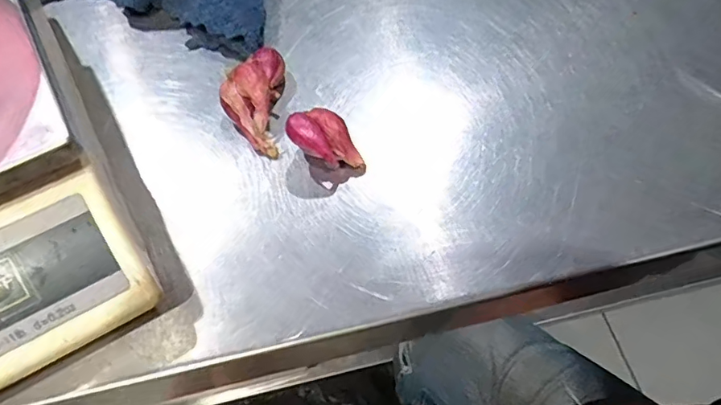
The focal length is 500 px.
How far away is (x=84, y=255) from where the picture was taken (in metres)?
0.207

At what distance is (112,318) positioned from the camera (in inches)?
8.19

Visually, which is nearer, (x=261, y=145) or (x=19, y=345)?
(x=19, y=345)

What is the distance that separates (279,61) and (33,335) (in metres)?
0.185

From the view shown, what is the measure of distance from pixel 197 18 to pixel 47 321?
199mm

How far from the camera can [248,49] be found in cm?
30.1

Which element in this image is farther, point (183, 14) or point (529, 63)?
point (529, 63)

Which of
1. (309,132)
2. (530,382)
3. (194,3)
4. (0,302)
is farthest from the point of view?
(530,382)

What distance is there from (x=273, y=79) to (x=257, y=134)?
0.039 metres

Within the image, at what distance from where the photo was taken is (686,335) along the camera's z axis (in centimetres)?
73.2

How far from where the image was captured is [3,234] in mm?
202

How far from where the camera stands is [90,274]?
0.206 m

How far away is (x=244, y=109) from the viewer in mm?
275

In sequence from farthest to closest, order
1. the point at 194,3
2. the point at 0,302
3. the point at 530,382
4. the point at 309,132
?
the point at 530,382 > the point at 194,3 > the point at 309,132 > the point at 0,302

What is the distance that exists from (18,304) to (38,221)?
0.110ft

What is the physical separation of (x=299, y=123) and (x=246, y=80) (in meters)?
0.047

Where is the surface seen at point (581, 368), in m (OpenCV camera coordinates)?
(0.216, 0.162, 0.491)

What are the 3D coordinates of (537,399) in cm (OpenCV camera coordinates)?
(16.6, 18.6, 47.4)

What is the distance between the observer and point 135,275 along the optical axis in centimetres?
21.1

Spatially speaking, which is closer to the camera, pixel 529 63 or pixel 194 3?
pixel 194 3

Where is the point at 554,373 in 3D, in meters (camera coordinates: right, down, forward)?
(0.185, 0.163, 0.478)

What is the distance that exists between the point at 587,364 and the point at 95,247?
0.478 meters

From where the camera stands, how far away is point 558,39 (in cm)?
47.5
